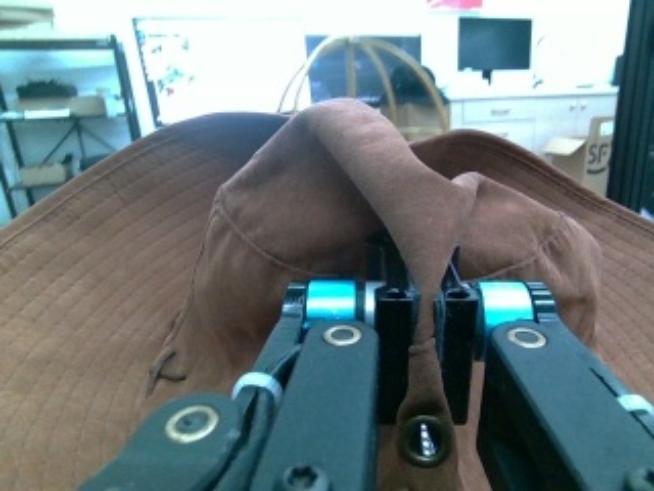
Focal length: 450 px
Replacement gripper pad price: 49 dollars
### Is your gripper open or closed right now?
My gripper is mostly closed, with brown fabric pinched between its jaws.

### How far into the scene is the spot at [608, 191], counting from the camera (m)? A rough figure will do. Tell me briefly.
Depth: 1.4 m.

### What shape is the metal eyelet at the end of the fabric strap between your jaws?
Round, like a ring

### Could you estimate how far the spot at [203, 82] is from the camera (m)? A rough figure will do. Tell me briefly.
About 1.7 m from the camera.

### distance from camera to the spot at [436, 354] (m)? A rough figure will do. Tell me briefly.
Somewhere near 0.1 m.

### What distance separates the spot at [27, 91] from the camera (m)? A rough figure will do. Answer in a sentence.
The depth is 2.7 m.

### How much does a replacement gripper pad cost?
49 dollars

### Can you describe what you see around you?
Right in front of me is a large piece of brown fabric that looks like a wide-brimmed hat, with my black and blue gripper up against it. Behind it is a bright room with a shelving unit on the left, and a monitor on white cabinets and a cardboard box on the right.

